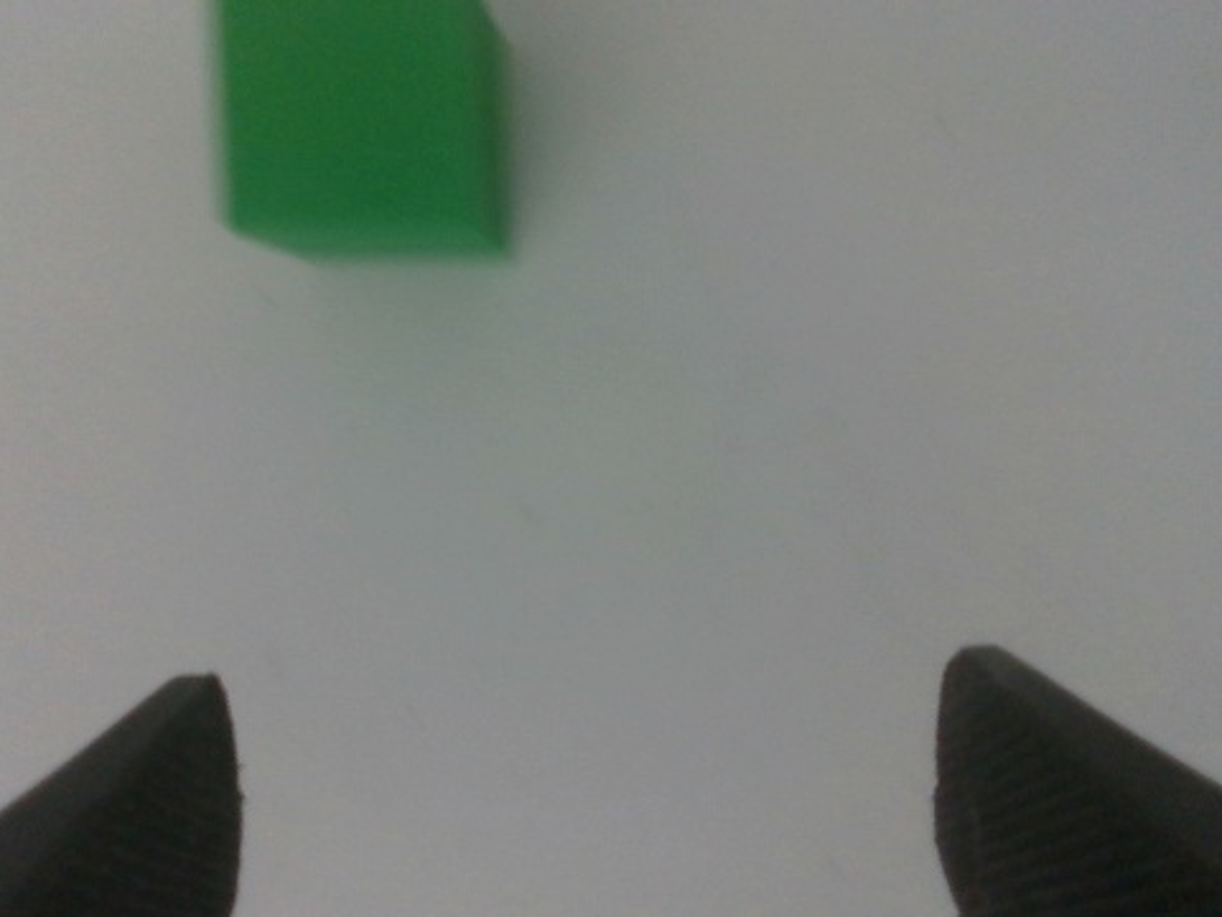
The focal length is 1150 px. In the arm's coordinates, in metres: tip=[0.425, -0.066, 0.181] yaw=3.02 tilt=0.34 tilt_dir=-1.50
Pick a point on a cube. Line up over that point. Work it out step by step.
Cube: pixel (362, 123)
Where the gripper would land: (624, 571)
Gap right in the image ≈ -0.043 m
Gap up in the image ≈ 0.090 m
Image right, in the arm's axes = (cos(yaw), sin(yaw)) = (cos(3.02), sin(3.02)) = (-0.993, 0.121)
Image up, in the arm's axes = (-sin(yaw), cos(yaw)) = (-0.121, -0.993)
Move = gap right · image right + gap up · image up = -0.043 · (-0.993, 0.121) + 0.090 · (-0.121, -0.993) = (0.032, -0.095) m
Goal = tip + move = (0.425, -0.066) + (0.032, -0.095) = (0.457, -0.161) m
Length of the move = √(0.032² + (-0.095)²) = 0.100 m
Lined up to begin with (within 0.02 m)? 0.100 ≥ 0.02, so no
